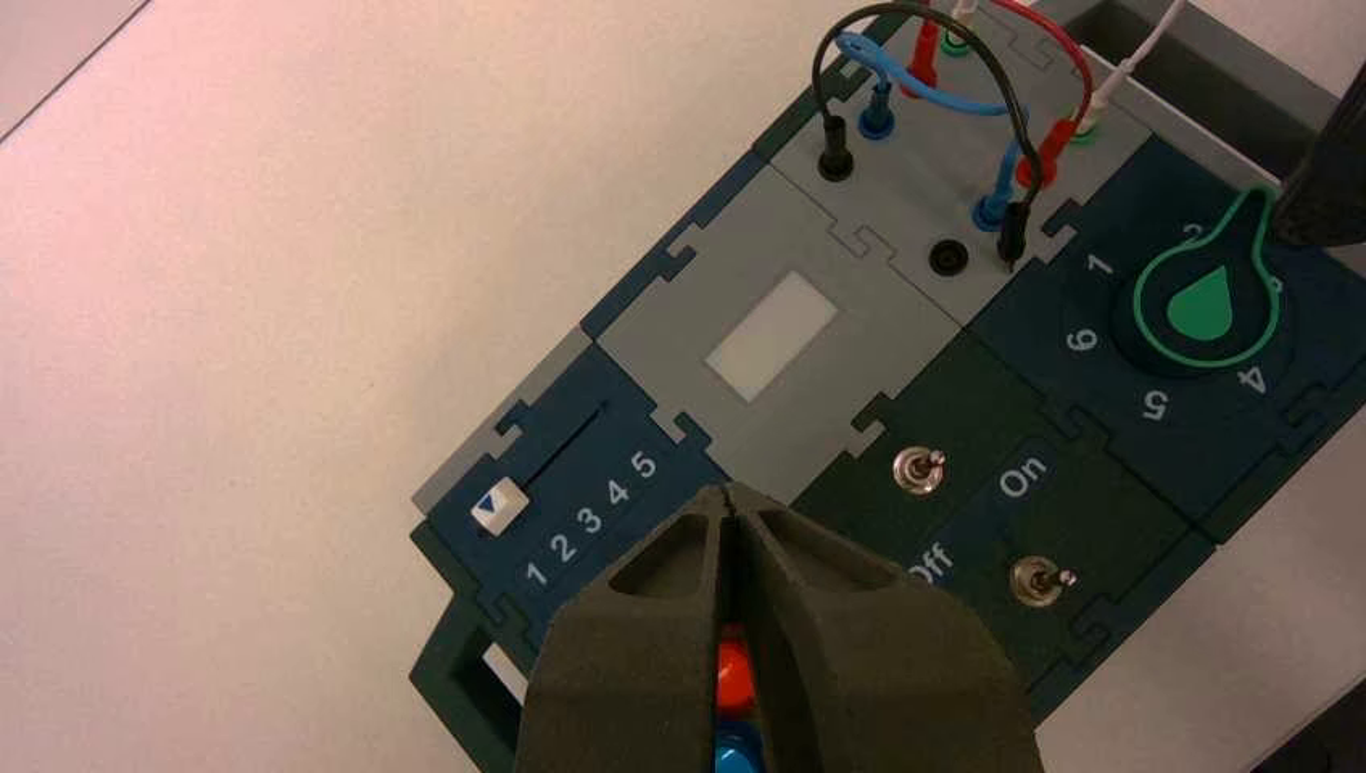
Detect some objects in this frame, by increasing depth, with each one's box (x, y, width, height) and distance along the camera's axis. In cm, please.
red cable: [992, 0, 102, 185]; 23.3 cm
blue cable: [971, 140, 49, 92]; 25.7 cm
red cable: [900, 19, 39, 79]; 26.6 cm

